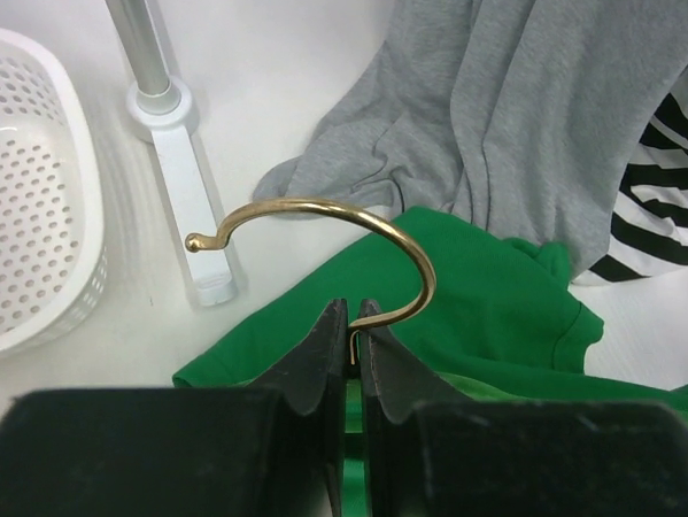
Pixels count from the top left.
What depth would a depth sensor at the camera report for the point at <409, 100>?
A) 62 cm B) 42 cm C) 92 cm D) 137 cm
B) 42 cm

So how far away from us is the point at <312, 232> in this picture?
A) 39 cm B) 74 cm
A) 39 cm

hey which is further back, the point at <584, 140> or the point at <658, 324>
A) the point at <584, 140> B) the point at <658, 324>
B) the point at <658, 324>

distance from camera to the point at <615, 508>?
3 cm

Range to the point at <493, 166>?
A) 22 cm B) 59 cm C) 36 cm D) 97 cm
C) 36 cm

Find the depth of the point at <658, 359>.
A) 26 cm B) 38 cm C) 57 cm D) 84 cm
B) 38 cm

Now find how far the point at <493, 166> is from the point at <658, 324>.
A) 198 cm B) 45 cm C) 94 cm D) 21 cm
D) 21 cm

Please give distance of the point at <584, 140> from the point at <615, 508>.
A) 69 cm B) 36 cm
B) 36 cm

